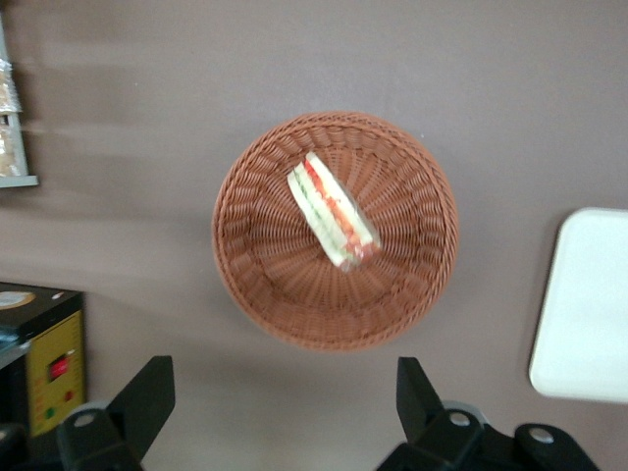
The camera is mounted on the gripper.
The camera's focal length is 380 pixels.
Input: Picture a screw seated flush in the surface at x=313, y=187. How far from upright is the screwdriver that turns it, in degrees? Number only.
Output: 51
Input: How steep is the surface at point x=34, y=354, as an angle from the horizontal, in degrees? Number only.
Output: 89
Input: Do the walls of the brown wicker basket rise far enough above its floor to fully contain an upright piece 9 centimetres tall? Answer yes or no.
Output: No
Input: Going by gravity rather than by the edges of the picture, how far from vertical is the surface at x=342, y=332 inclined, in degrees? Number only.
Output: 38
